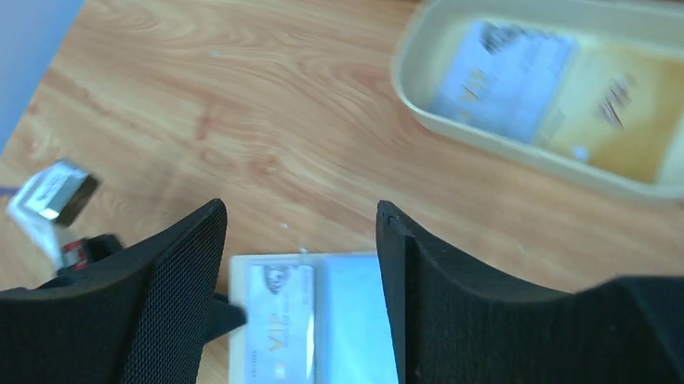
Which way does the pale card located at [507, 78] slide in the picture if it's pulled toward the yellow card located at [643, 107], left or right?
Right
Scanning the photo from the right edge inward, does the pale card located at [507, 78] show up earlier than the yellow card located at [643, 107]?
No
